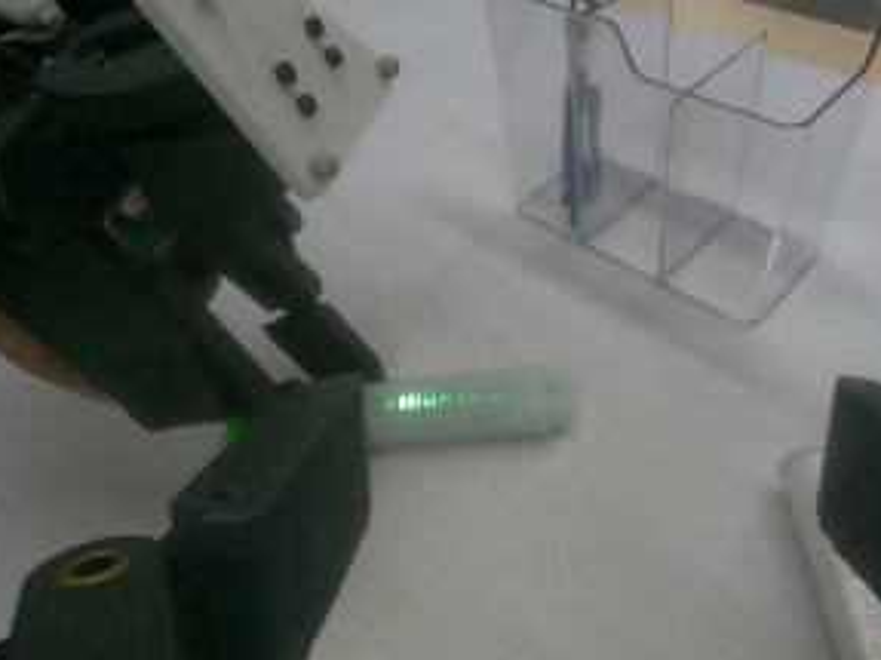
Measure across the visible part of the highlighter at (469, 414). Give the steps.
Actual size ≈ 2.5 cm
Edges: (466, 371), (471, 442)
Size in the image = √((471 - 466)² + (442 - 371)²) = 71 px
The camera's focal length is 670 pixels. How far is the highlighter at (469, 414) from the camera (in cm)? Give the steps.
Depth = focal length · actual size / size in the image = 670 · 2.5 / 71 = 23.6 cm
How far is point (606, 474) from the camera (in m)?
0.223
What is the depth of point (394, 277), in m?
0.293
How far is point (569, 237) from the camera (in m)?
0.298
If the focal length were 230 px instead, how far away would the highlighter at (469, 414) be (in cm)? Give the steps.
Depth = focal length · actual size / size in the image = 230 · 2.5 / 71 = 8.1 cm
